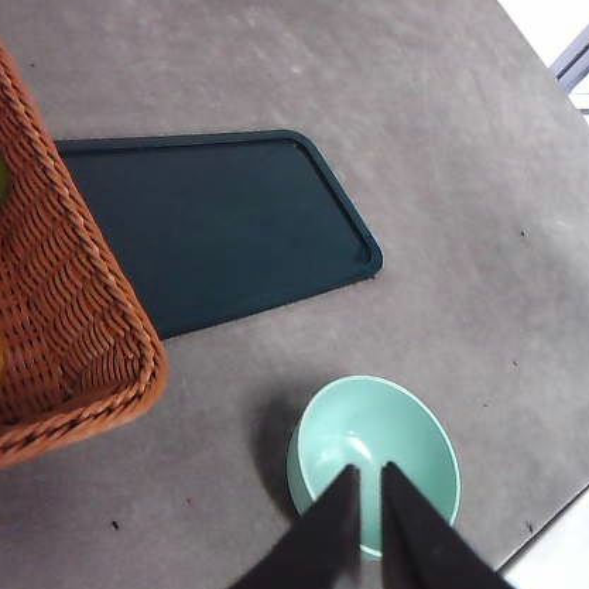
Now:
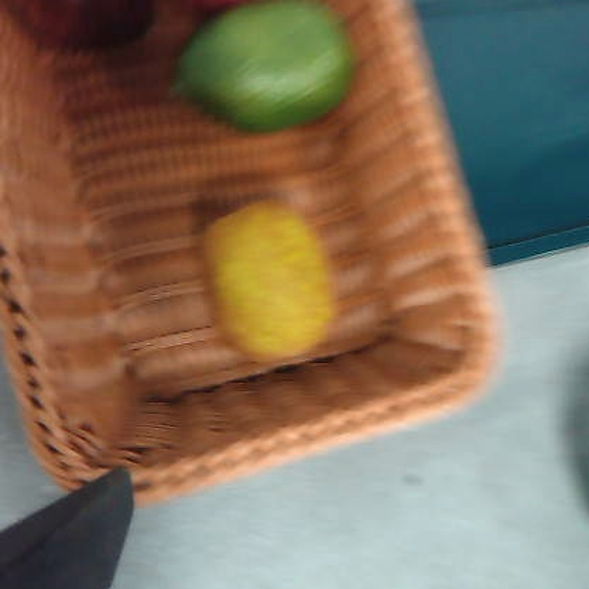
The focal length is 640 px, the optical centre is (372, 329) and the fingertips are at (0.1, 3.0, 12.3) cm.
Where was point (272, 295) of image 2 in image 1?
out of view
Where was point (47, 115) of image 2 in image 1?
out of view
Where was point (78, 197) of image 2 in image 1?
out of view
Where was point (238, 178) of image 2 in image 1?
out of view
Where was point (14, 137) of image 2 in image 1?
out of view
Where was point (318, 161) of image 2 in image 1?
out of view
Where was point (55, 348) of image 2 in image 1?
out of view
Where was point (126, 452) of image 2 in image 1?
out of view
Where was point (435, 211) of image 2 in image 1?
[93, 272]
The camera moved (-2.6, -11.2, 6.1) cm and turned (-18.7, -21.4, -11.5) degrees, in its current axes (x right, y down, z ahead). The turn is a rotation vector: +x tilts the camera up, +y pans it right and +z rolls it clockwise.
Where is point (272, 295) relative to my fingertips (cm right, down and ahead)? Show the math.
Match in image 1: out of view, so can't triangulate
Depth ≈ 26.9 cm
Right of the camera = (x - centre x) × depth / focal length = (272 - 372) × 26.9 / 640 = -4.2 cm
Down from the camera = (y - centre y) × depth / focal length = (295 - 329) × 26.9 / 640 = -1.4 cm
Offset = (right, down, depth) - fingertips = (-4.2, -1.4, 26.9) - (0.1, 3.0, 12.3) = (-4.3, -4.4, 14.6) cm
Between the fingers? no
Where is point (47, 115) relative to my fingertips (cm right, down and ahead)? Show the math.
Match in image 1: out of view, so can't triangulate
Depth ≈ 28.8 cm
Right of the camera = (x - centre x) × depth / focal length = (47 - 372) × 28.8 / 640 = -14.6 cm
Down from the camera = (y - centre y) × depth / focal length = (115 - 329) × 28.8 / 640 = -9.6 cm
Offset = (right, down, depth) - fingertips = (-14.6, -9.6, 28.8) - (0.1, 3.0, 12.3) = (-14.7, -12.6, 16.5) cm
Between the fingers? no
